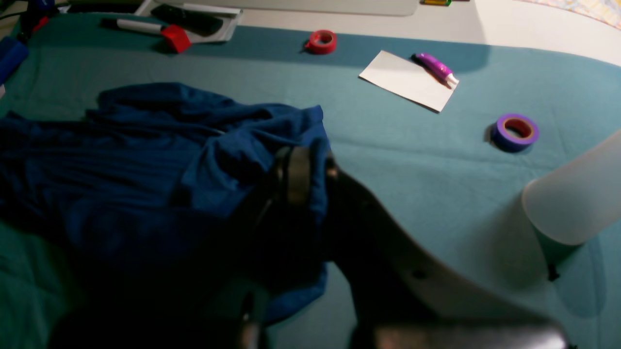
Prompt: The purple tape roll at (510, 142) width? Tell me briefly.
Response: Best guess: 4.9 cm.

Prompt: Which is farther from the spot the photo was taken from, the purple marker at (428, 59) or the purple tape roll at (510, 142)? Answer in a sentence.
Response: I think the purple marker.

Prompt: i need the depth for the red tape roll at (320, 45)
Tell me briefly.
Response: About 43.9 cm from the camera.

